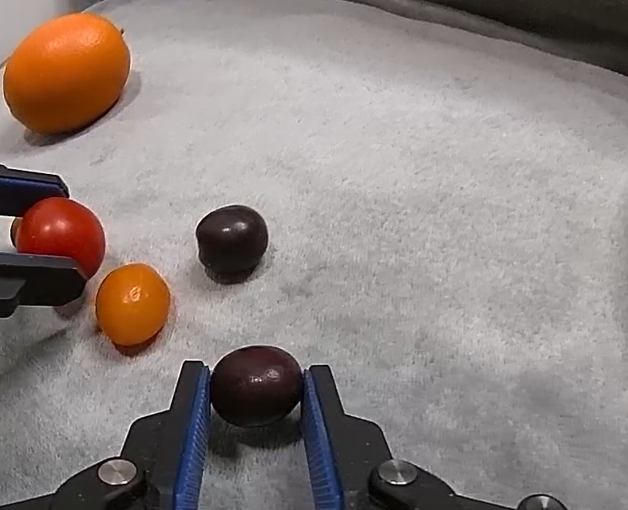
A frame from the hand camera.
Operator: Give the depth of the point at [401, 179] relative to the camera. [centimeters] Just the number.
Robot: 18.4
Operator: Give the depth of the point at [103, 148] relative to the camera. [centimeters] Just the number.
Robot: 22.7
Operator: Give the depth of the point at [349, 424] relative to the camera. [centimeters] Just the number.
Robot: 9.8
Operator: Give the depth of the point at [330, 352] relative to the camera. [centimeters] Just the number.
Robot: 14.3
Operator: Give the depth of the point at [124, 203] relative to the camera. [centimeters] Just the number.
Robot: 19.8
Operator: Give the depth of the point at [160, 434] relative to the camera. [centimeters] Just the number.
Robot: 9.1
